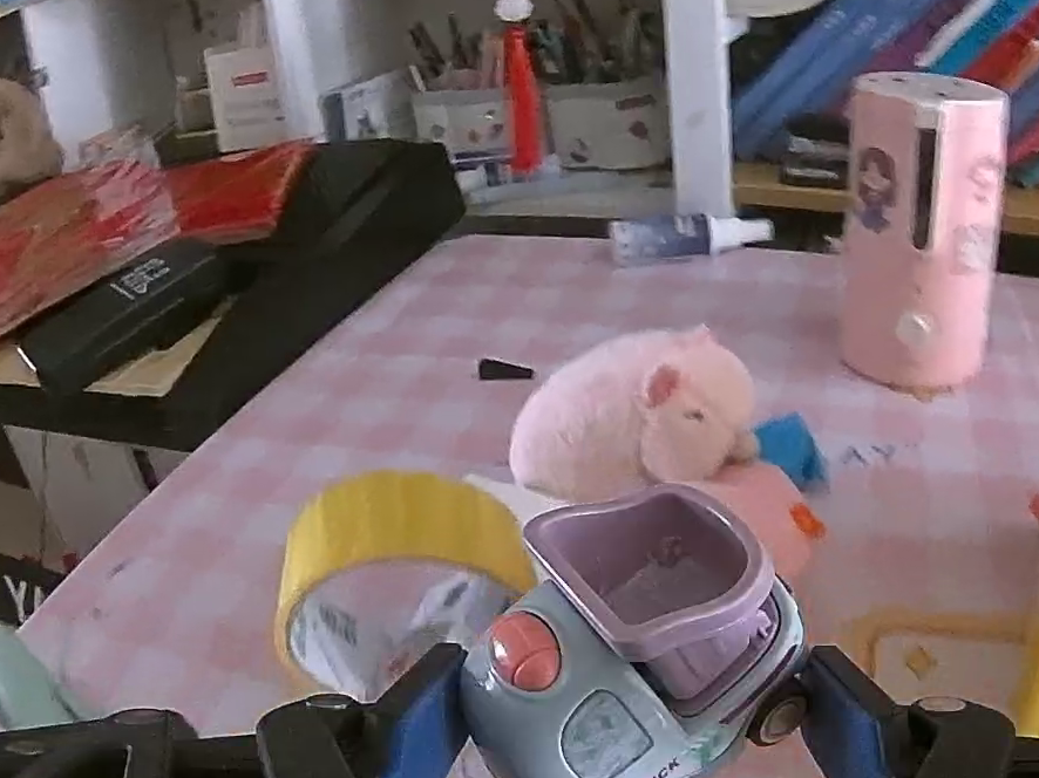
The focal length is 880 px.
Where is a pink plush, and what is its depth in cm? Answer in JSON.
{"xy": [659, 404], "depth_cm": 31.8}
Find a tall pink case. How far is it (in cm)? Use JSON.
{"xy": [927, 135], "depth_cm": 38.4}
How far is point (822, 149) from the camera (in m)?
0.64
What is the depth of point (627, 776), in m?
0.12
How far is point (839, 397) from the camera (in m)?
0.46
